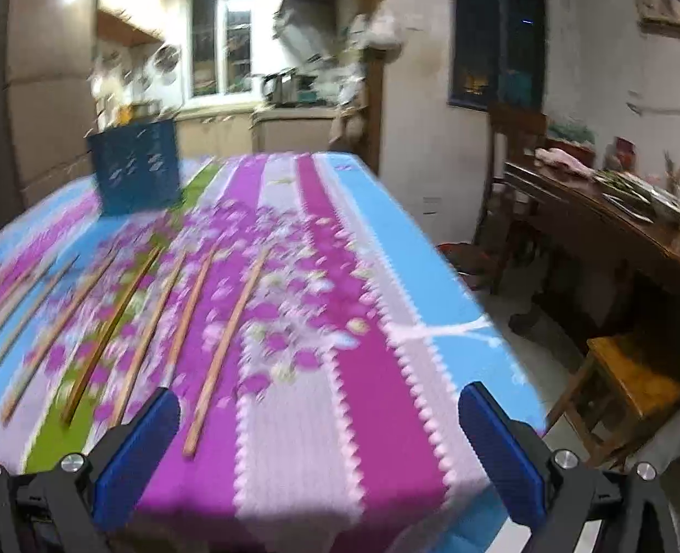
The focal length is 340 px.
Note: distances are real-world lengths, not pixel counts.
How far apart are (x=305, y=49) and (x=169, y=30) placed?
1.69 metres

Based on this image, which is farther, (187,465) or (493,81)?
(493,81)

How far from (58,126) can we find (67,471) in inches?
53.35

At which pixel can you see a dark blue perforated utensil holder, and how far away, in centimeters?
(137, 168), 41.0 centimeters

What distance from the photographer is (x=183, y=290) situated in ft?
0.92

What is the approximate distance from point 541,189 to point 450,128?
951 millimetres

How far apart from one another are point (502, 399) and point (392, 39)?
1599 millimetres

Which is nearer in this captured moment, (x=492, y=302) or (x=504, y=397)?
(x=504, y=397)

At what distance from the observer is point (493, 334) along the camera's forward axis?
0.25 meters

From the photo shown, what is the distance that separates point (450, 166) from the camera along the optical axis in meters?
1.73

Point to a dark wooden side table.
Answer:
[609, 220]

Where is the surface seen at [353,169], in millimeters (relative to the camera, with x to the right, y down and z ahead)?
(30, -223, 678)

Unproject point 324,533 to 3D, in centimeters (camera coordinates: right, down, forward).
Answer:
(-0.6, 12.9, 13.4)

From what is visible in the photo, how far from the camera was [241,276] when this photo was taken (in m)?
0.30

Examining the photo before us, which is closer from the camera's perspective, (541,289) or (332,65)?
(541,289)

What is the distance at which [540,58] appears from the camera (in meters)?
1.59

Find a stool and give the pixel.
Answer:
(631, 379)

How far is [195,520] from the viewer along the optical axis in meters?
0.12

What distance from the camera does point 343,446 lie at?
16.5cm

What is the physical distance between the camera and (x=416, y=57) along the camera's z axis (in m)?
1.38
